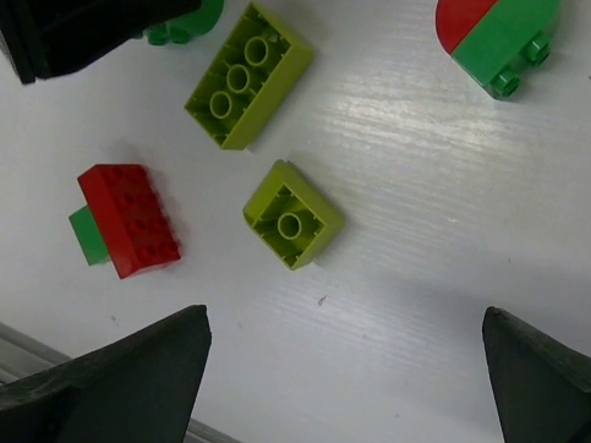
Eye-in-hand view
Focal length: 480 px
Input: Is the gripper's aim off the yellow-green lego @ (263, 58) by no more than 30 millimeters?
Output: no
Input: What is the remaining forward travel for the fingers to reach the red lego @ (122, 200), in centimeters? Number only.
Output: 11.2
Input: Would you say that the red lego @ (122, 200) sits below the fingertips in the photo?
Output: no
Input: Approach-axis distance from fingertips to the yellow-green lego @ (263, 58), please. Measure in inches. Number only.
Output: 5.2
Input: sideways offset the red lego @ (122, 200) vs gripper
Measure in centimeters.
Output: left 12.8
